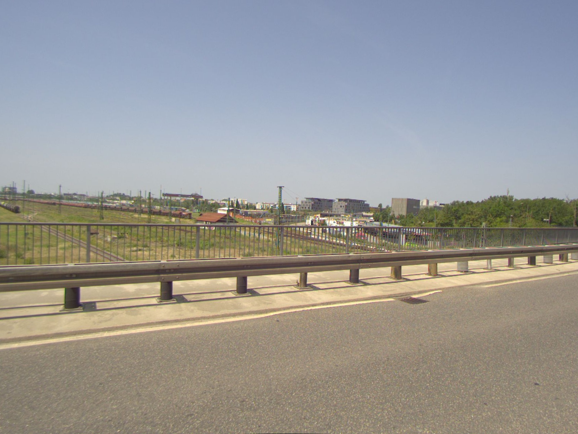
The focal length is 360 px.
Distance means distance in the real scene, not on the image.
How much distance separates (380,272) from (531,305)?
3.23 meters

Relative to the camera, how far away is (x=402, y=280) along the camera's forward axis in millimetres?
8106

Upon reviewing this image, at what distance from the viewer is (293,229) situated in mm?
10241

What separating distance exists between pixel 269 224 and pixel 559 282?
24.8 feet

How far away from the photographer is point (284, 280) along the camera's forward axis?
7434 millimetres

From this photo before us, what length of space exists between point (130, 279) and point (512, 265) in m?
10.9

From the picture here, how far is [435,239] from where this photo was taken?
13.6 m

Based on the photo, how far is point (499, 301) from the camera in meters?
6.71

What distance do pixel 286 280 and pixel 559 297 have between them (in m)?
5.55

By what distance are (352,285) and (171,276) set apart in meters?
3.67

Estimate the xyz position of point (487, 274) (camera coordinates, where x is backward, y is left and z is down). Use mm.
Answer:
(-9460, -5282, 1465)

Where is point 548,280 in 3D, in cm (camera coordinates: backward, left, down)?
(-922, -672, 158)

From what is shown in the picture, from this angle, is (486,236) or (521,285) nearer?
(521,285)

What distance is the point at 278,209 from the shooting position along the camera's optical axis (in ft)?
256

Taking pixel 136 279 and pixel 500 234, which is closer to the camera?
pixel 136 279

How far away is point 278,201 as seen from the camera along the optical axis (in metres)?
77.7

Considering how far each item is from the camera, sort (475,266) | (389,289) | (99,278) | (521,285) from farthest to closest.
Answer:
(475,266) > (521,285) > (389,289) > (99,278)

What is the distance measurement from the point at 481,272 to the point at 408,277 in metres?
2.67

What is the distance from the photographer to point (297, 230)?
1026cm

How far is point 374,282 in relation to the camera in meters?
7.71

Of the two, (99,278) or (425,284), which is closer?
(99,278)

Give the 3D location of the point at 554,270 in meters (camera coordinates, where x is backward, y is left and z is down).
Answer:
(-11.12, -8.29, 1.61)

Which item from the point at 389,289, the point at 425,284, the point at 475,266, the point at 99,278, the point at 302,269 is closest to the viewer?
the point at 99,278
